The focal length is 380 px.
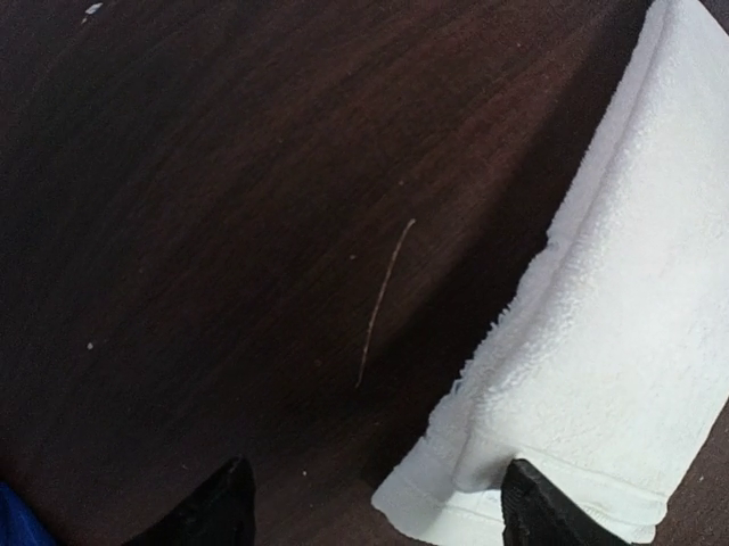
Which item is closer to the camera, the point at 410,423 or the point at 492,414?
the point at 492,414

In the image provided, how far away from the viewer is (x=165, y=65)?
0.355 feet

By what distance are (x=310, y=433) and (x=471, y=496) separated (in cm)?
5.5

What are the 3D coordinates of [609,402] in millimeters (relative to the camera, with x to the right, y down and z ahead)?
(79, 40, 108)

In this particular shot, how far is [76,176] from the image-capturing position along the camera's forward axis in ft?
0.357

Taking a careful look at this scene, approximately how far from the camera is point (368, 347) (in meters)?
0.117

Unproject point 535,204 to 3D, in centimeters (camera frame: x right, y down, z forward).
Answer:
(5.3, -2.6, 11.7)

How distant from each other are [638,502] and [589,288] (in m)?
0.096

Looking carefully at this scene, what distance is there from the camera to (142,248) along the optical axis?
0.112m

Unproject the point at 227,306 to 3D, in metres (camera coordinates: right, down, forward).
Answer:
(-0.046, 0.007, 0.114)

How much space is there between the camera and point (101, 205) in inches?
4.33

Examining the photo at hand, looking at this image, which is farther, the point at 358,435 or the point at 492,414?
the point at 358,435

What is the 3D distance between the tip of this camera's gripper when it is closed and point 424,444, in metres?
0.023

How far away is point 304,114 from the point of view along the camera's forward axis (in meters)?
0.112

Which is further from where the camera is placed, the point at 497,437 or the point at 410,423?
the point at 410,423

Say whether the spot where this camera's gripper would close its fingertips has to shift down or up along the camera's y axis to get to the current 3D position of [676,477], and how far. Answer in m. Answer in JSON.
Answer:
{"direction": "down", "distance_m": 0.031}

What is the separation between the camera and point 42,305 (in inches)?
4.35

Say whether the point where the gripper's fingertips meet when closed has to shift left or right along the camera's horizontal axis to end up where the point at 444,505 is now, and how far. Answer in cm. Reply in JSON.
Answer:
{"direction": "right", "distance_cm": 2.0}

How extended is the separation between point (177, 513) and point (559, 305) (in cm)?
10.9

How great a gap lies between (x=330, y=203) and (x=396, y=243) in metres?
0.024

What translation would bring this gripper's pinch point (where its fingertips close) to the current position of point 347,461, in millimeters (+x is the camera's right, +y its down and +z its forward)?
(-10, 6, 26)

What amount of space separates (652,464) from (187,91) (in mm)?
222

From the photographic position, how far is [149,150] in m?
0.110

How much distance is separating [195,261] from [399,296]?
0.216 ft

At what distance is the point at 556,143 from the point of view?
0.382ft
